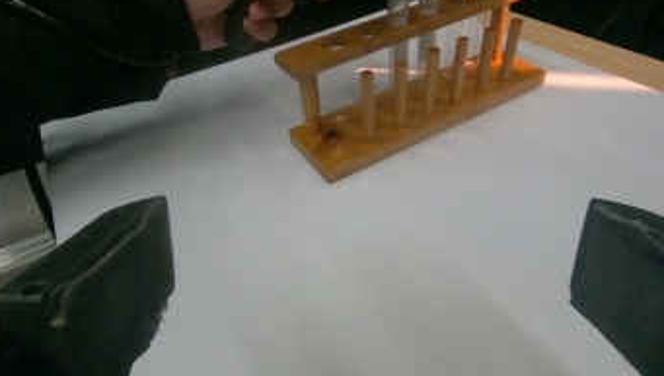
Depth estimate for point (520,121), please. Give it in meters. 0.364 m
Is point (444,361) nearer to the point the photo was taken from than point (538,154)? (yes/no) Yes
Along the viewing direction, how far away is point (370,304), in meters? 0.246 m
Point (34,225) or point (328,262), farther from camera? Point (34,225)
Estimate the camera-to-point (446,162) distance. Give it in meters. 0.333 m
